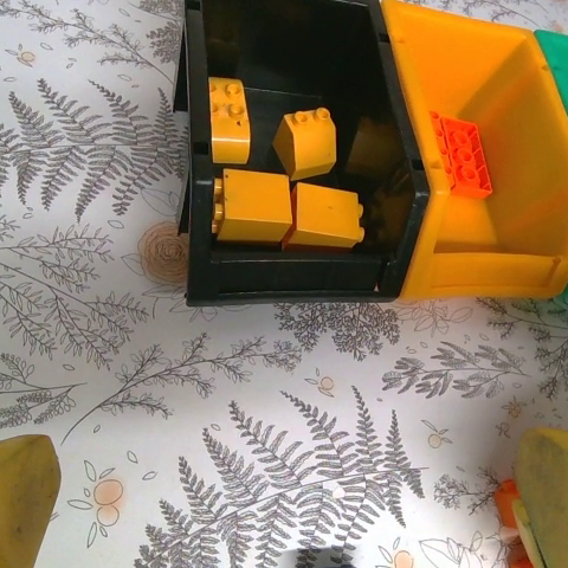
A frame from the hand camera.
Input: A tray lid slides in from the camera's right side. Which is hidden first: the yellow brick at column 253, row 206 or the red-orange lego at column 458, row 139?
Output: the red-orange lego
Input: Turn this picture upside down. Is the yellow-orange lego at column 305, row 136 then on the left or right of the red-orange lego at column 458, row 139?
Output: right
